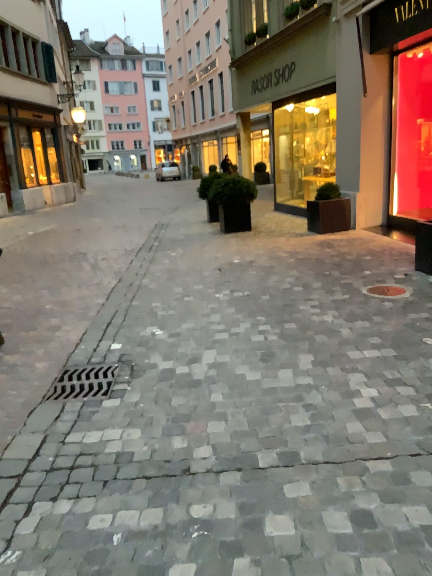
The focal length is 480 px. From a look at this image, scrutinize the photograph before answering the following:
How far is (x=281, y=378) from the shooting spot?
2814mm

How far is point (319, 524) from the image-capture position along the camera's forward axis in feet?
5.53

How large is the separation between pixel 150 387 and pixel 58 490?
3.07ft

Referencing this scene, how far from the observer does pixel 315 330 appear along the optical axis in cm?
351

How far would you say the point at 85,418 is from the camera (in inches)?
100.0

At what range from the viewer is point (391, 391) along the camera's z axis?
2.54m

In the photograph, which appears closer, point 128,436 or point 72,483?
point 72,483

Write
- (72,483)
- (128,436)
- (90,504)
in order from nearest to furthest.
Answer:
1. (90,504)
2. (72,483)
3. (128,436)

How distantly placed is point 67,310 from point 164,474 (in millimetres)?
2643

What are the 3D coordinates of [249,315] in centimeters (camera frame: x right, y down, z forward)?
(29, 28, 397)

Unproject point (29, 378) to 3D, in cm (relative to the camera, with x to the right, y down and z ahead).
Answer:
(-119, 62, 306)

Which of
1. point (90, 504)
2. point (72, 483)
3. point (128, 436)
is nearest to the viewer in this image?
point (90, 504)

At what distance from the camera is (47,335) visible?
378cm

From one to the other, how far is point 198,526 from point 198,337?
189cm

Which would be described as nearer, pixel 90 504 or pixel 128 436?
pixel 90 504

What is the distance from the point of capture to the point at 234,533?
1673 mm

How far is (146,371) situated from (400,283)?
2609 millimetres

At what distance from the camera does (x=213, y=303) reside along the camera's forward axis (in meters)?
4.33

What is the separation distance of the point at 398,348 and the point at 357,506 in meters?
1.50

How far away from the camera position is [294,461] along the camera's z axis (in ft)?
6.69

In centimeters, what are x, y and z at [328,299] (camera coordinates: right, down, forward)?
(100, 16, 421)

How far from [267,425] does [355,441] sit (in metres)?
0.42
